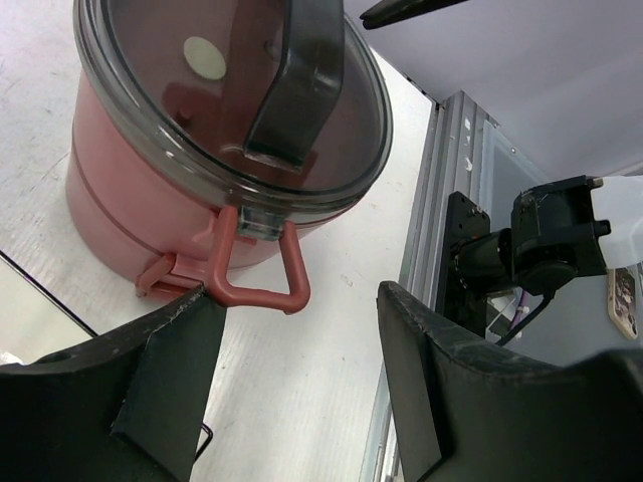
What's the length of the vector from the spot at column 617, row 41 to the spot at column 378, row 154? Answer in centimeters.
48.5 centimetres

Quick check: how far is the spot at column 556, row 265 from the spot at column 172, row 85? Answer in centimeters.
32.4 centimetres

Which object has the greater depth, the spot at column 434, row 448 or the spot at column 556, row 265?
The spot at column 556, row 265

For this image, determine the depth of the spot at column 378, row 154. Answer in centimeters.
19.2 centimetres

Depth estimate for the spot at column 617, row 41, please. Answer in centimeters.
47.5 centimetres

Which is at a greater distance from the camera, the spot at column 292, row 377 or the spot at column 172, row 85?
The spot at column 292, row 377

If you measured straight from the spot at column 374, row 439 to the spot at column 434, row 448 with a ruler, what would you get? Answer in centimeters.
26.8 centimetres

